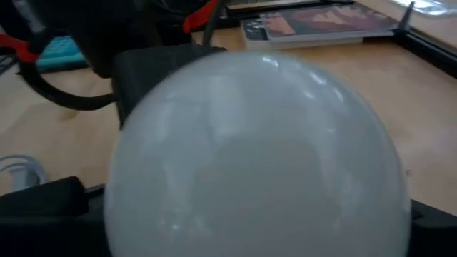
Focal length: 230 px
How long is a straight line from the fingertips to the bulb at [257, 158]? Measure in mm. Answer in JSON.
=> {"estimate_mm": 56}
